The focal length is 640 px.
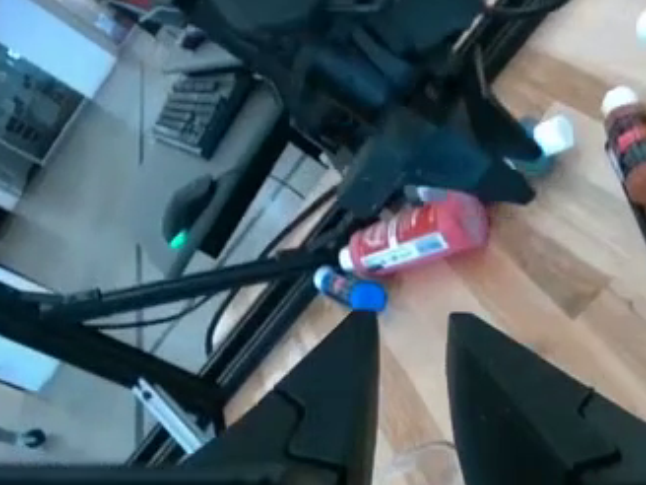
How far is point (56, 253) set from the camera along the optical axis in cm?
523.6

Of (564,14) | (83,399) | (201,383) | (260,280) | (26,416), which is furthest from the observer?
(26,416)

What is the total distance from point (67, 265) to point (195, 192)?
14.814 ft

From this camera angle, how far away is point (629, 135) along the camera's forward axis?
0.438 metres

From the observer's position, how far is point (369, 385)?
0.268 ft

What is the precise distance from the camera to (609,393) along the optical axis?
39.4 cm

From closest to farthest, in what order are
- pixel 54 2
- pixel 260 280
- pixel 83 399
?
pixel 260 280, pixel 83 399, pixel 54 2

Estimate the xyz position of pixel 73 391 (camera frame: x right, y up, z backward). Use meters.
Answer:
(-1.501, -0.898, -3.953)

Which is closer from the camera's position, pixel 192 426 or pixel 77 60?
pixel 192 426

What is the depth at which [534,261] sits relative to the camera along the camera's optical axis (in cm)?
49.6

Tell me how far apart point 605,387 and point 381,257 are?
0.804ft

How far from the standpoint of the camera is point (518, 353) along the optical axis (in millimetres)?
87

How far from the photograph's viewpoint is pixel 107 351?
70.0 cm

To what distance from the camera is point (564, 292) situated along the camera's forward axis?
0.459 m

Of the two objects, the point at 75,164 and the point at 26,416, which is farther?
the point at 75,164

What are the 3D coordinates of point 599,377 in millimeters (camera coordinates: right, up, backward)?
(178, -87, -405)

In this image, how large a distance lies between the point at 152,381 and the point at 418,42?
52.3cm

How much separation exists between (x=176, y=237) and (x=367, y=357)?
2.994ft

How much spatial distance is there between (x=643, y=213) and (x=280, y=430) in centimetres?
43.2

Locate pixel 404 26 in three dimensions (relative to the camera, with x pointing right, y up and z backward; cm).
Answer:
(4.4, 11.6, -34.0)

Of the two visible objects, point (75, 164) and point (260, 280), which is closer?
point (260, 280)

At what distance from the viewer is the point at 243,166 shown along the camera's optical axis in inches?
37.26

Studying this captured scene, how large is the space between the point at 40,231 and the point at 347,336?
5813 millimetres
